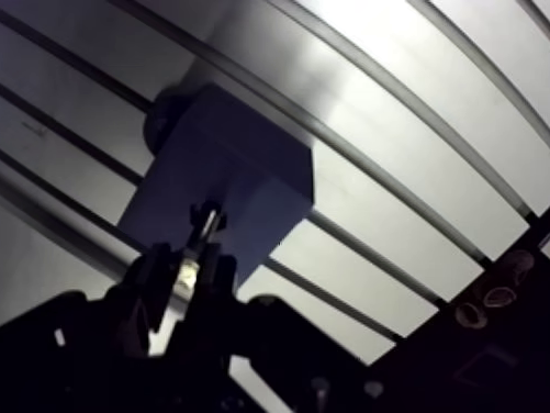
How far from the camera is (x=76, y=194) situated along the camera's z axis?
0.937 ft

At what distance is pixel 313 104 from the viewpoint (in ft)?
0.80

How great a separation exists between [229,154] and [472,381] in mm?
2087

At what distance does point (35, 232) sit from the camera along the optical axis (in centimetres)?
28.8

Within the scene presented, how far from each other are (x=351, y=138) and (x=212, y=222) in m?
0.11

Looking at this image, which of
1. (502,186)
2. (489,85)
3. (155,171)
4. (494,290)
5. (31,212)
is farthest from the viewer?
(494,290)

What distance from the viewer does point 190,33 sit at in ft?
0.74

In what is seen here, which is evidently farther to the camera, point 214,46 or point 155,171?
point 214,46

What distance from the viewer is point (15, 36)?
8.97 inches

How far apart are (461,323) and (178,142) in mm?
1542

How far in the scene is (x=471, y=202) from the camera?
26.9 cm

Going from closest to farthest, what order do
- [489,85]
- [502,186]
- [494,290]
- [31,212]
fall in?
[489,85] < [502,186] < [31,212] < [494,290]

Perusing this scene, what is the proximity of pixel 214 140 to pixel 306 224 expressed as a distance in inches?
4.66

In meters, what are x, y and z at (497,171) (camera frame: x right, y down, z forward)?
(0.150, -0.024, 0.255)

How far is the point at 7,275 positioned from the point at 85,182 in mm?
132

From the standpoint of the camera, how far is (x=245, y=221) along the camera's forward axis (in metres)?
0.20

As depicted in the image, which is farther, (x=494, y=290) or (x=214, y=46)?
(x=494, y=290)

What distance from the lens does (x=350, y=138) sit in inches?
9.96

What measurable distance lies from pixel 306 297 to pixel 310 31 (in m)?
0.19

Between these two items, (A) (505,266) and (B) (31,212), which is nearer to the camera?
(B) (31,212)

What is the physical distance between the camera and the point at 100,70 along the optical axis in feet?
0.81

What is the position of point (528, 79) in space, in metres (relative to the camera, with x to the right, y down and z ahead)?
(0.161, -0.081, 0.223)

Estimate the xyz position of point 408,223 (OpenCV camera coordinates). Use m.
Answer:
(0.092, 0.011, 0.280)
